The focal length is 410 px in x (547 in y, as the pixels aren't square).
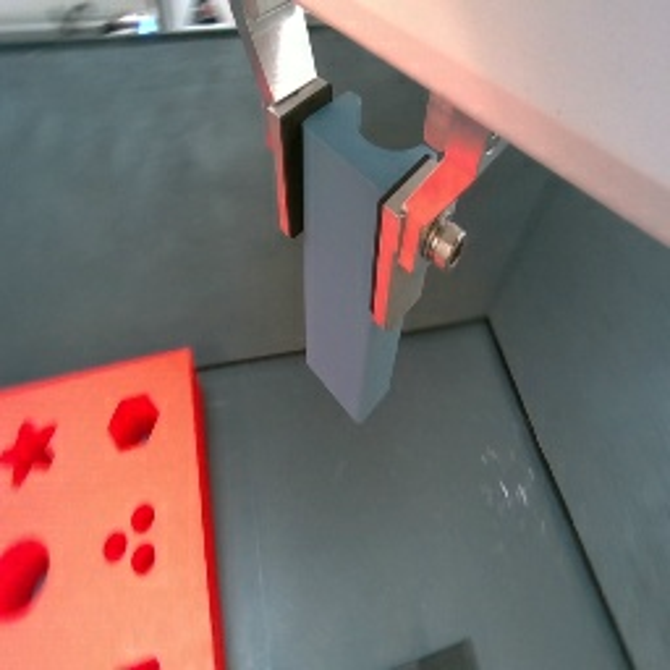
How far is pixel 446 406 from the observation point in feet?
1.239

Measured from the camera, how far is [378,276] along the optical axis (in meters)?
0.132

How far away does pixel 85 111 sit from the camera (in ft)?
1.060

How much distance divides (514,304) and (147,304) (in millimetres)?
343

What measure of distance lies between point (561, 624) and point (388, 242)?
0.300m

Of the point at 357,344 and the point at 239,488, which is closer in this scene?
the point at 357,344

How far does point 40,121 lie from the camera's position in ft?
1.045

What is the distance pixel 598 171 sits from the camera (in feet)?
0.205

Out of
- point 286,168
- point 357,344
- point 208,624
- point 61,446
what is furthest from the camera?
point 61,446

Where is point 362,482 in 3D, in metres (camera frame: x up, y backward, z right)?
(-0.093, -0.341, 0.029)

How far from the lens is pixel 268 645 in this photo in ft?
0.934

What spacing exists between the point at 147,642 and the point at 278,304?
0.712 feet

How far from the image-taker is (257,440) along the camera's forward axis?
352 millimetres

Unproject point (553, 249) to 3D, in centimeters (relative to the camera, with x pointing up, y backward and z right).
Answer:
(6.1, -38.7, 21.6)

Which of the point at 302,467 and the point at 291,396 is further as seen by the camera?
the point at 291,396

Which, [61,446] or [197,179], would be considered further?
[197,179]

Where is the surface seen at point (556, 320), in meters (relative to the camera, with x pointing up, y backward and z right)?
(0.010, -0.370, 0.209)

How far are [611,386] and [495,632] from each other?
0.570ft

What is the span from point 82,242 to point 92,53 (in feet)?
0.366

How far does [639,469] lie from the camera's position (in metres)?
0.305

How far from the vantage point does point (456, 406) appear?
1.241 ft

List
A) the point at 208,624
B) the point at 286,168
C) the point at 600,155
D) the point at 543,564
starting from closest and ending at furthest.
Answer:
the point at 600,155, the point at 286,168, the point at 208,624, the point at 543,564

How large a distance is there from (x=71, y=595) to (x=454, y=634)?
0.841ft
